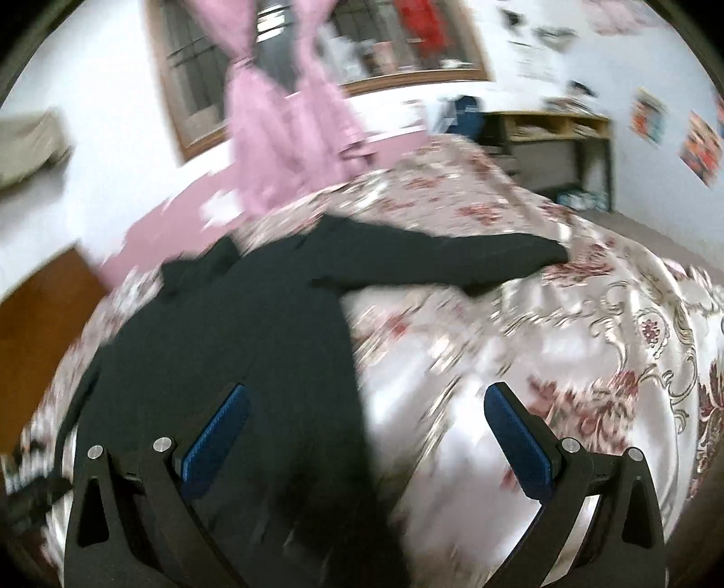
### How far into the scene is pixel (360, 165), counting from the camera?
Somewhere near 1291 millimetres.

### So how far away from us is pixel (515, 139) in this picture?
About 1086 millimetres.

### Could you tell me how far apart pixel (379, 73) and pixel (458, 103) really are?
~476 millimetres

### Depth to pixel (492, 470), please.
About 162 millimetres from the camera.

